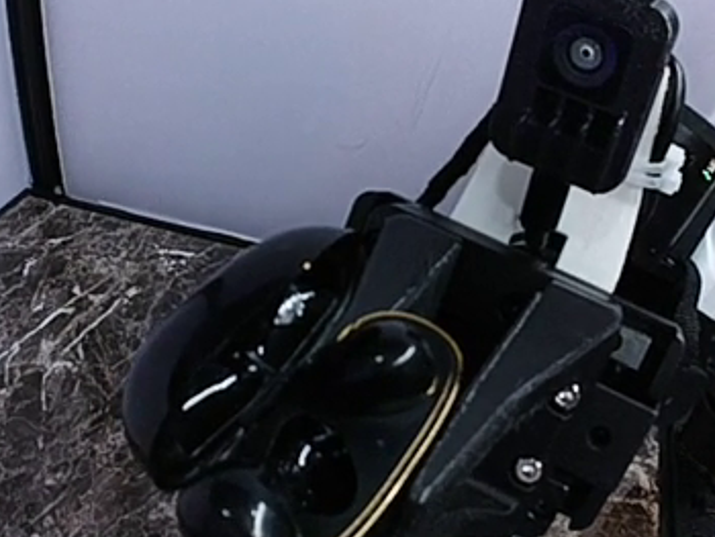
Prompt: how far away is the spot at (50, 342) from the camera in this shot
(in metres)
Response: 0.579

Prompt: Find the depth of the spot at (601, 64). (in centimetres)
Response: 14.6

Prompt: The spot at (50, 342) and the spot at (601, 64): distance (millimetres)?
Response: 554

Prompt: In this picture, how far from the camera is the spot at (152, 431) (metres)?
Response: 0.087

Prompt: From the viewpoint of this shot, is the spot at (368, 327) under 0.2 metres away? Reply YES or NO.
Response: YES

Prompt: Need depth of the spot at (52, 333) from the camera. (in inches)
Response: 23.1

